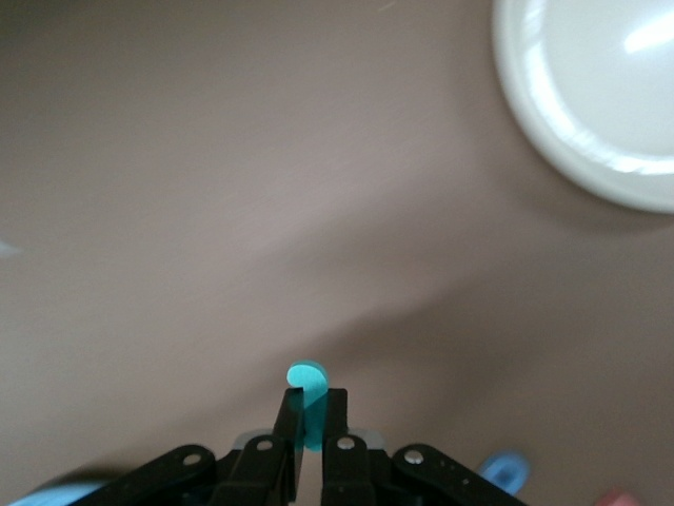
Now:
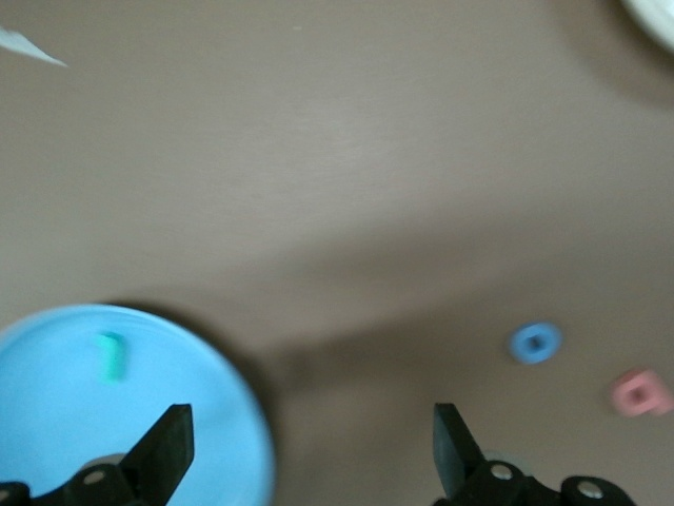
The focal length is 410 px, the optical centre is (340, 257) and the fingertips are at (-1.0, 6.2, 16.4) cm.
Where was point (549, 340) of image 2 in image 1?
[519, 471]
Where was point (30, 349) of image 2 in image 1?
out of view
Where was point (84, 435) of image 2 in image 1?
out of view
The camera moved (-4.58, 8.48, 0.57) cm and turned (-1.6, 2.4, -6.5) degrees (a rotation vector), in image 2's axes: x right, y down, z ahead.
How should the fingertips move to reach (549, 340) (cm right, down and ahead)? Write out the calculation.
Match in image 1: (519, 471)
Lens distortion: small
Without the rotation = (519, 471) rotated by (1.6, -2.4, 6.5) degrees = (473, 471)
Parallax in y = 471 − 340 = 131 px
Pixels from centre = 471 − 257 = 214 px
Depth = (focal length × move down − pixels from centre × move ahead) ÷ parallax = (410 × 8.48 − 214 × 0.57) ÷ 131 = (3476.8 − 121.98) ÷ 131 = 3354.82 ÷ 131 = 25.6 cm
Right of the camera ≈ 13.2 cm
Down from the camera ≈ 5.2 cm
From the fingertips = (right, down, depth) − fingertips = (13.2, 5.2, 25.6) − (-1.0, 6.2, 16.4) = (14.2, -1.0, 9.2) cm
Between the fingers? no
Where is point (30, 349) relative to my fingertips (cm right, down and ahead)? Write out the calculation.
Match in image 1: out of view, so can't triangulate
Estimated depth ≈ 25.6 cm
Right of the camera ≈ -19.6 cm
Down from the camera ≈ 5.8 cm
From the fingertips = (right, down, depth) − fingertips = (-19.6, 5.8, 25.6) − (-1.0, 6.2, 16.4) = (-18.6, -0.4, 9.2) cm
Between the fingers? no
